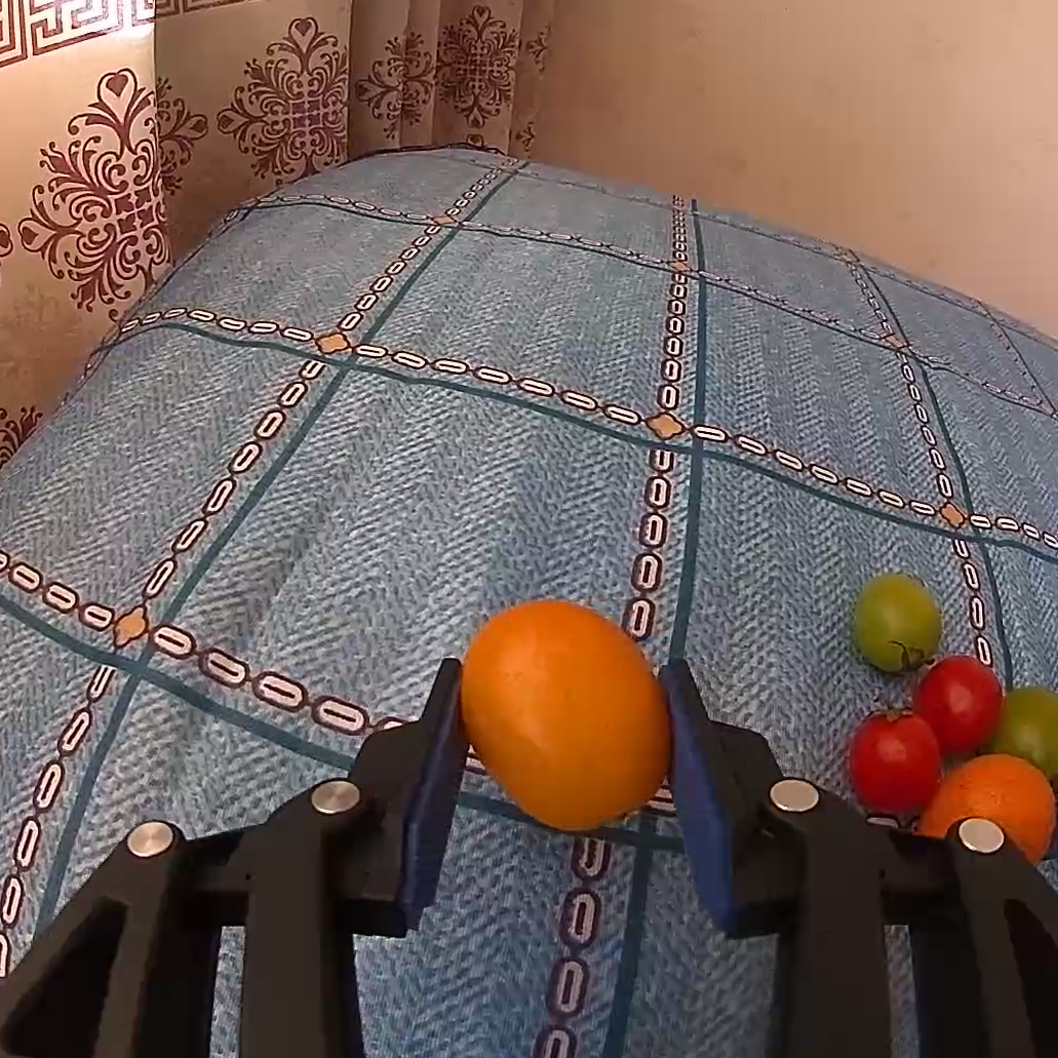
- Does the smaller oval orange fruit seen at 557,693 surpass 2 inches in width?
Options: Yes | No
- No
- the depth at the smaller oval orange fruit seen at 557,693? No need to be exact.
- 4 inches
